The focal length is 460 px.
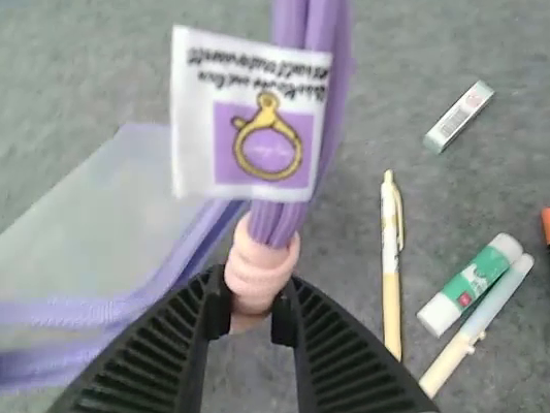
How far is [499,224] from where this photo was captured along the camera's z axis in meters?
0.331

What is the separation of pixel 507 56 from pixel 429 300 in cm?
21.0

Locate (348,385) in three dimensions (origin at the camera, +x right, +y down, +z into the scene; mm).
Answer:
(14, 34, 87)

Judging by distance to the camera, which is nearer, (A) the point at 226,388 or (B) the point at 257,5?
(A) the point at 226,388

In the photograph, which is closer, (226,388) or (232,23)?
(226,388)

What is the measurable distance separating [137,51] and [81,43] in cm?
5.7

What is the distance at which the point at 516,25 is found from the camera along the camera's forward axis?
1.247 feet

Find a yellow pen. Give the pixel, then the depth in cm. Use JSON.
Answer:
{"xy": [392, 262], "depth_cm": 32.7}

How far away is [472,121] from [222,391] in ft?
0.898

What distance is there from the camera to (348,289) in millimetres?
332

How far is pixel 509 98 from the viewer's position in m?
0.361

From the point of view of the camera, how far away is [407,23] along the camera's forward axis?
1.298 feet

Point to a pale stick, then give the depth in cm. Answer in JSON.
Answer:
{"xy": [476, 323], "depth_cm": 30.4}

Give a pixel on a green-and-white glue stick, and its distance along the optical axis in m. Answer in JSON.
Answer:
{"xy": [470, 283], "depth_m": 0.305}

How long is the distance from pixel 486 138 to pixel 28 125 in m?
0.384

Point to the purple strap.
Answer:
[335, 88]

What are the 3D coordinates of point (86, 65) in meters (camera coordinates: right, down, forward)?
(-0.171, -0.128, 0.429)

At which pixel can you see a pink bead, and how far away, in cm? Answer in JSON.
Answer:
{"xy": [258, 266], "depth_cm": 10.4}

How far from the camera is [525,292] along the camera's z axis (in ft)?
1.032

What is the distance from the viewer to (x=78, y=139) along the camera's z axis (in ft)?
1.329

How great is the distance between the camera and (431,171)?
1.152ft

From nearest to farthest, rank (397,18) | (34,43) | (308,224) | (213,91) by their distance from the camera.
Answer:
(213,91)
(308,224)
(397,18)
(34,43)

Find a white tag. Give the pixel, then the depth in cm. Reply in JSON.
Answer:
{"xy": [252, 129], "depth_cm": 8.3}
